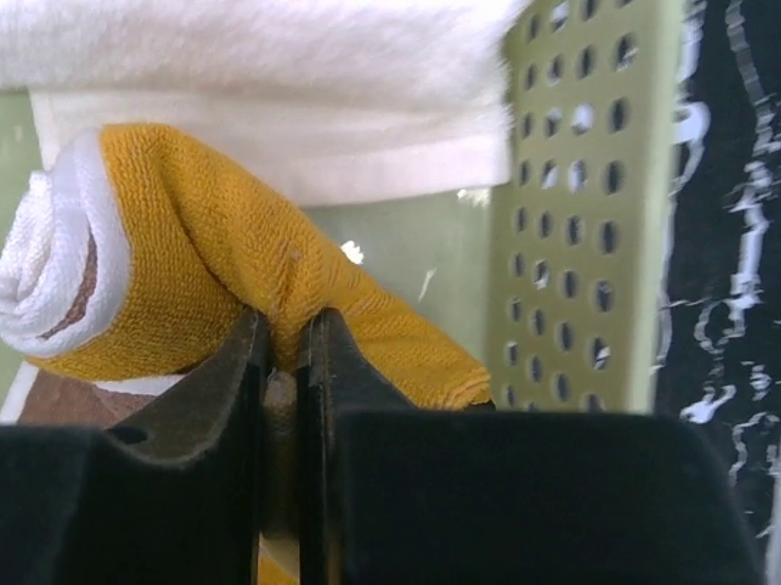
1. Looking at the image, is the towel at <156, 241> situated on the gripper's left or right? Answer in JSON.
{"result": "left"}
